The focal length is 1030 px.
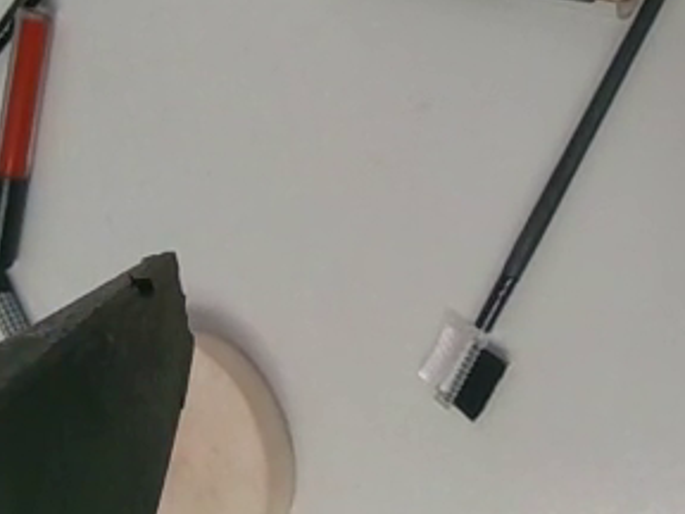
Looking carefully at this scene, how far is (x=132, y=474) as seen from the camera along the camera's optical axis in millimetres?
131

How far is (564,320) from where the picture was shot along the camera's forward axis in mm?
300

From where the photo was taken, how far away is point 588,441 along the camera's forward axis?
301 millimetres

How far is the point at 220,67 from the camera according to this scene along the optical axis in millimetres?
361

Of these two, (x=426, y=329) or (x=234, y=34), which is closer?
(x=426, y=329)

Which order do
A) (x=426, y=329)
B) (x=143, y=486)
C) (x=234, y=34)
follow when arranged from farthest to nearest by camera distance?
(x=234, y=34) → (x=426, y=329) → (x=143, y=486)

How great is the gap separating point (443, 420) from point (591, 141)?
10.2 cm

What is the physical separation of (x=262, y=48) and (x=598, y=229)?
0.434ft

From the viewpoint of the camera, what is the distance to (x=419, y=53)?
0.315 metres

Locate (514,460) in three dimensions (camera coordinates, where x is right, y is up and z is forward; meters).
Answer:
(0.054, -0.062, 0.316)

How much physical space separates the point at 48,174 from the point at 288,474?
0.153m

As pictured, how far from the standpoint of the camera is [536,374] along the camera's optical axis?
0.308m

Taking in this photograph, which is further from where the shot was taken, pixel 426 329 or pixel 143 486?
pixel 426 329

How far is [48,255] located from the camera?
424 millimetres

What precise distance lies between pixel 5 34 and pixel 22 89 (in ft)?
0.089

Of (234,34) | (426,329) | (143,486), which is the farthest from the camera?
(234,34)

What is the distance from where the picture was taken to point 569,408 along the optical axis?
11.94 inches

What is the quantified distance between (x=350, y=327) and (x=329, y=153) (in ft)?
0.188

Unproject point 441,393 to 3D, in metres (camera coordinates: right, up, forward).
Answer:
(0.032, -0.042, 0.325)

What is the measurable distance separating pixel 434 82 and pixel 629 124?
6.4cm

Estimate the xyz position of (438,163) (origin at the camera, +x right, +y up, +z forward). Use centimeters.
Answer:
(3.1, 2.9, 31.6)

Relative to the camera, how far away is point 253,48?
1.154 ft
